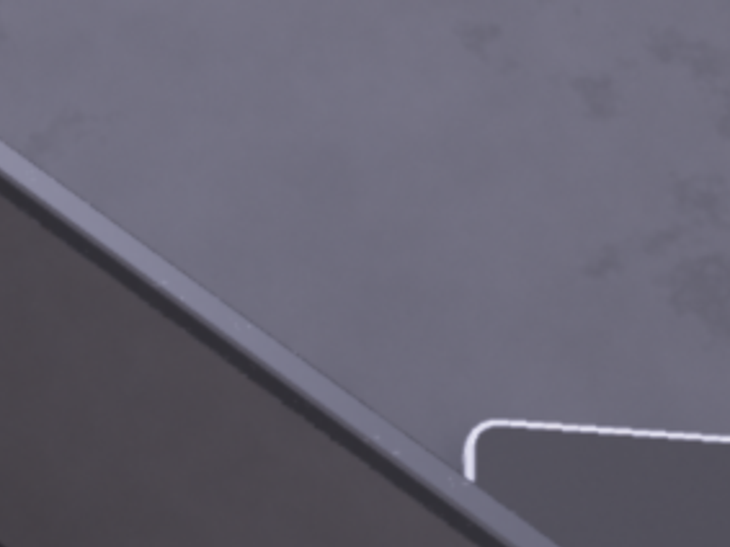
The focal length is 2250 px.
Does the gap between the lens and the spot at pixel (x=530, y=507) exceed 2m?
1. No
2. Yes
1

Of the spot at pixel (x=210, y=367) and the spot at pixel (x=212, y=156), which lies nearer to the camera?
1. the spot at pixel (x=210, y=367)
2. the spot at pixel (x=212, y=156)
1

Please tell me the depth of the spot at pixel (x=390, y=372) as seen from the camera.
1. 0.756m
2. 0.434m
1

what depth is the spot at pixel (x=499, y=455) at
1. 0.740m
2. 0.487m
1

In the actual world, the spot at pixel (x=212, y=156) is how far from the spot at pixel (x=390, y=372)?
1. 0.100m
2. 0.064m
1

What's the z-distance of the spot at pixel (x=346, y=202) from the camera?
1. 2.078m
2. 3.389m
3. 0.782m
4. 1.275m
3

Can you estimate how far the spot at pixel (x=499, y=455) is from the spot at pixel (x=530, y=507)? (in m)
0.019m

